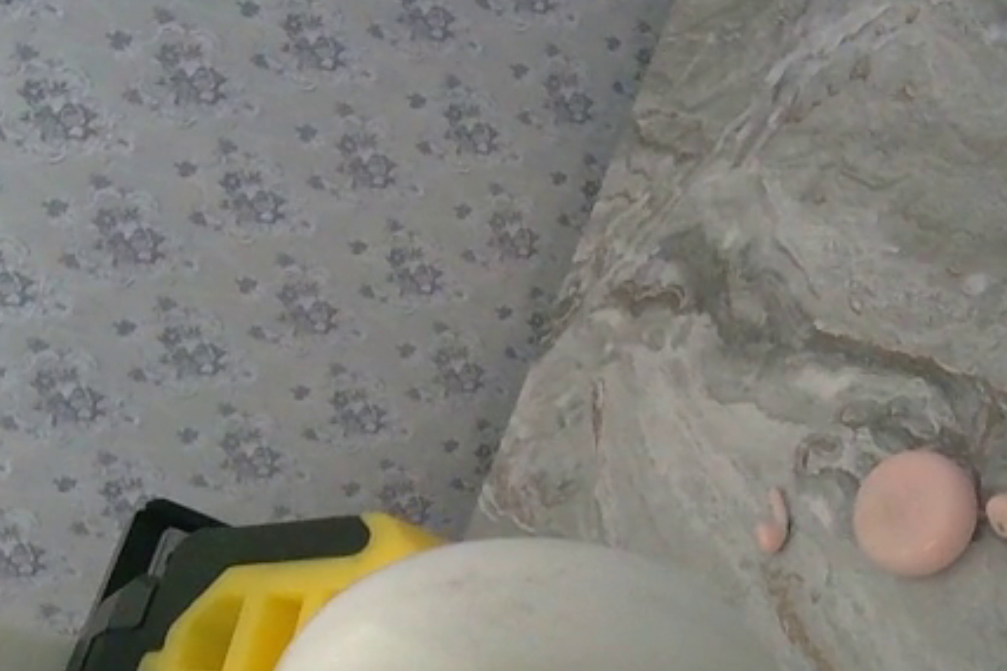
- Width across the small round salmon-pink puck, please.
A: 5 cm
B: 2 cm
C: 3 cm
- A
